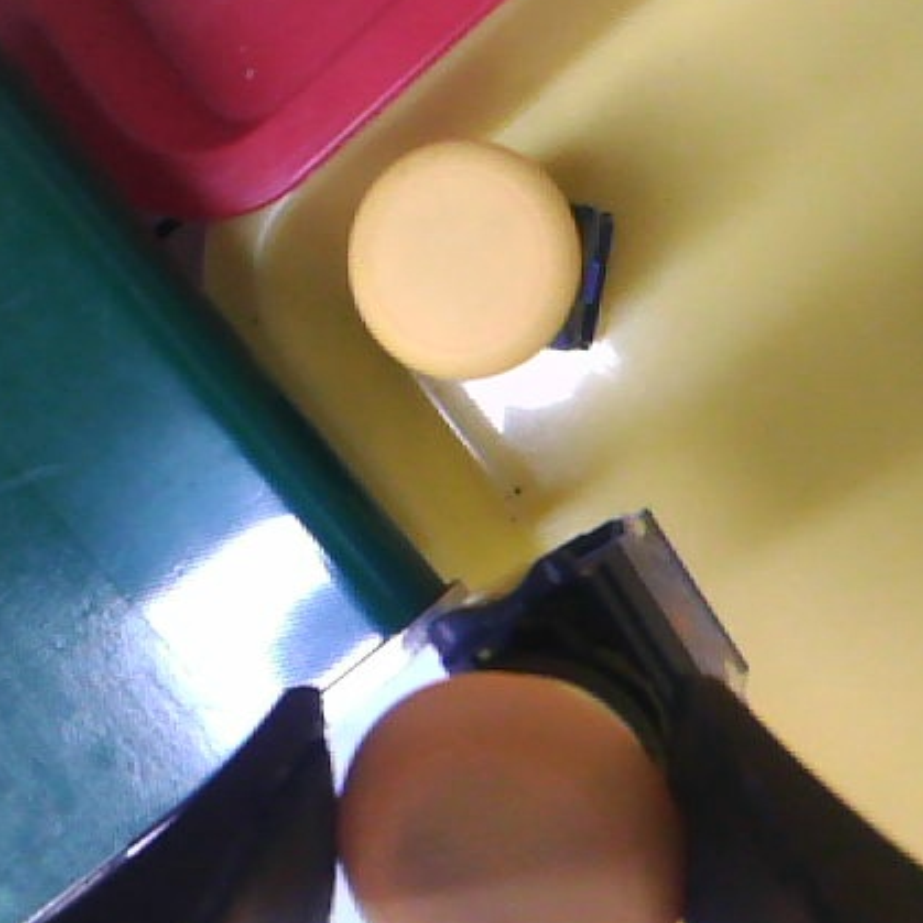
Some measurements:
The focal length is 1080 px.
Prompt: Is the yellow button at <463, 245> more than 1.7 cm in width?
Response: Yes.

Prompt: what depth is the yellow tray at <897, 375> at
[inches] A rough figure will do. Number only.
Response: 10

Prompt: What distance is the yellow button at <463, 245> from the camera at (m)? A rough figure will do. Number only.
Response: 0.18

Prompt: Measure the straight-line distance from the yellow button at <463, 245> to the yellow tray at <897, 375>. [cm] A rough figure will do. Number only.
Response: 12

